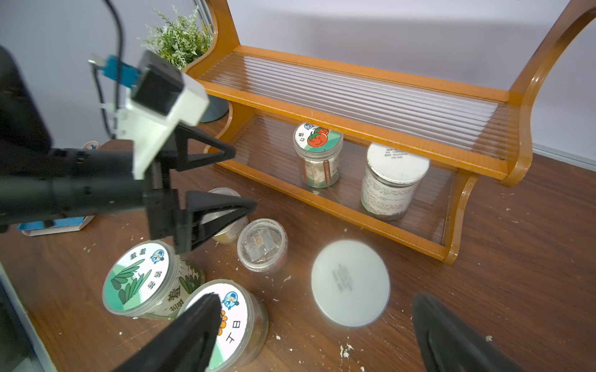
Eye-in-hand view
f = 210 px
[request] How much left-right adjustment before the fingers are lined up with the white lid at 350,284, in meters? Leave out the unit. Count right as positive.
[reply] 0.045
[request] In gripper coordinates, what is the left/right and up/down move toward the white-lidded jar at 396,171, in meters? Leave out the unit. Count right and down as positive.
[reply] [0.118, 0.020]
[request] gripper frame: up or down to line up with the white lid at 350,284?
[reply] down
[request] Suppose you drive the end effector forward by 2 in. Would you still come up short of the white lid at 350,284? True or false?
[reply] true
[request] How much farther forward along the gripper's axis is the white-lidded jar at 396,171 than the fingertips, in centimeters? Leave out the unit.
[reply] 20.1
